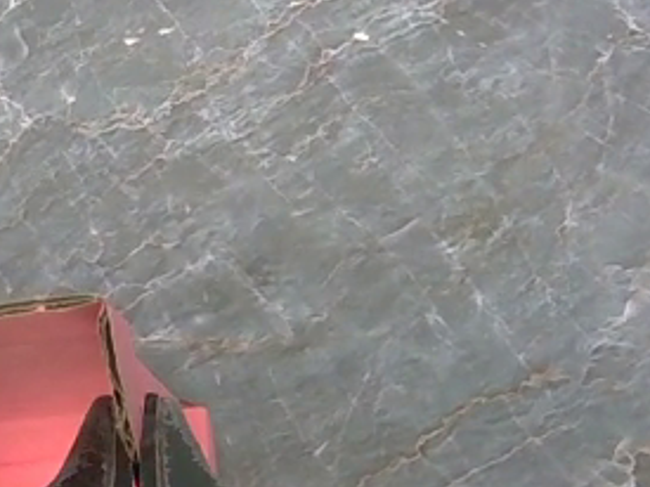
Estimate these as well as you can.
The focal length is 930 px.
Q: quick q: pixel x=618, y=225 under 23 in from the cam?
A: Yes
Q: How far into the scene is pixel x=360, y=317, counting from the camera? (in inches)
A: Along the camera's viewing axis, pixel x=360, y=317 is 9.3 in out.
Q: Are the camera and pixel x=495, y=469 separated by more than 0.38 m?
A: No
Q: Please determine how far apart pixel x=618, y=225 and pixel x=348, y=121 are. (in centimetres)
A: The Euclidean distance from pixel x=618, y=225 to pixel x=348, y=121 measures 7.3 cm.
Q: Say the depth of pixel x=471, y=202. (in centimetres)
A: The camera sees pixel x=471, y=202 at a depth of 25.0 cm.
